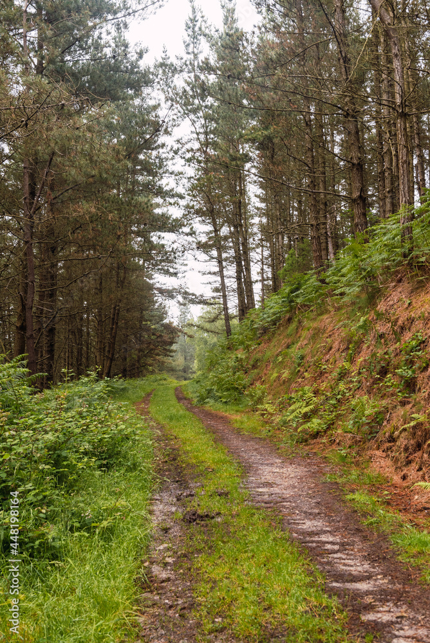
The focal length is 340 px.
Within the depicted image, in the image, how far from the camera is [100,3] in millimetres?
10977

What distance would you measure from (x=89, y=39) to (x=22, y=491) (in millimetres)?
14367

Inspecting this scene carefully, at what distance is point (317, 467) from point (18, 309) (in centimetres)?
1254

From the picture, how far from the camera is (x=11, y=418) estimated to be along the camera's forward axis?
185 inches

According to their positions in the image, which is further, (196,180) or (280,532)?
(196,180)

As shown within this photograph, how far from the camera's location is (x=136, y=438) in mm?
6273

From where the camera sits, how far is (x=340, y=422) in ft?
19.4

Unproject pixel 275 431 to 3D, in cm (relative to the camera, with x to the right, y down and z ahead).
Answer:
(132, 239, 746)

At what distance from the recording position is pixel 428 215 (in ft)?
20.2

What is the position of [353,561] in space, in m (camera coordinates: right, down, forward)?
(1.12, 1.93, 2.78)

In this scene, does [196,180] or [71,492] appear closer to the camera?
[71,492]

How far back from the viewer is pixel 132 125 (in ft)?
50.8

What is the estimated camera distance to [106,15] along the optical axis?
11188 mm

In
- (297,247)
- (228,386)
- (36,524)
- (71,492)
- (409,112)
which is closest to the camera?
(36,524)

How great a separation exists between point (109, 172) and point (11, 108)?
657 cm

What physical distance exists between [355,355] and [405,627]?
5.09 m

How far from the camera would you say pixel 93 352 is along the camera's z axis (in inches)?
969

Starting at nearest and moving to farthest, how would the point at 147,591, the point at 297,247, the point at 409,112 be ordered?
the point at 147,591, the point at 409,112, the point at 297,247

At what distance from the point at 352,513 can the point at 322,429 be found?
2.65 metres

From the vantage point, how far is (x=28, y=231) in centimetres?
1002

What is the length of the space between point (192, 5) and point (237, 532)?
79.2 ft

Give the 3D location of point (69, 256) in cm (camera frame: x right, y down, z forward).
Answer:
(-631, -283, 1490)

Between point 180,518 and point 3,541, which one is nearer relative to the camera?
point 3,541
